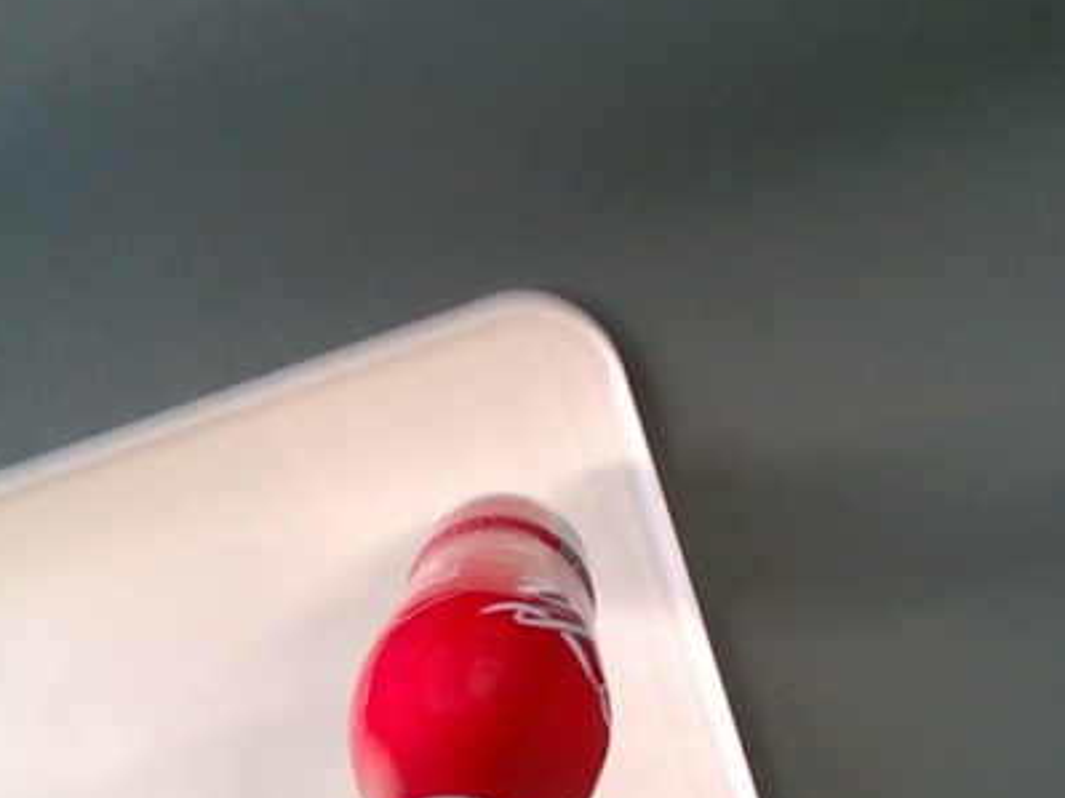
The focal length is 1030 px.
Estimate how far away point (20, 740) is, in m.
0.406
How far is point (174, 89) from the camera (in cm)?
34.7
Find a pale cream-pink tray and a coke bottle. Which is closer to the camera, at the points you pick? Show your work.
Pale cream-pink tray: pixel (73, 695), depth ≈ 39.9 cm
Coke bottle: pixel (476, 705), depth ≈ 16.8 cm
Comparison: 16.8 < 39.9
Closer to the camera: coke bottle
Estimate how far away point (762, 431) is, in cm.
34.9
